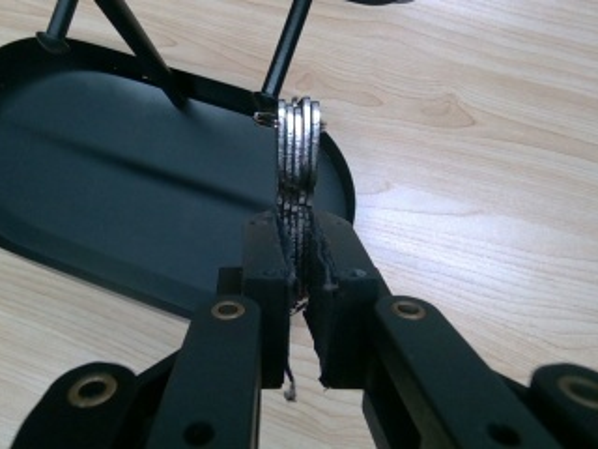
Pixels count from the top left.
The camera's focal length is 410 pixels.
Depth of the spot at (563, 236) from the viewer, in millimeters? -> Approx. 290 mm
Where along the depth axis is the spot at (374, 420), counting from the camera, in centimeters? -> Approx. 7.6 cm
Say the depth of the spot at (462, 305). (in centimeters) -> Approx. 28.2 cm
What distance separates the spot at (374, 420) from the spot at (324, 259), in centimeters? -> Approx. 3.2 cm
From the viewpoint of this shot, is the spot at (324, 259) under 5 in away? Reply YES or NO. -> YES
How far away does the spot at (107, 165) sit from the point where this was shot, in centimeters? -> Approx. 28.7 cm
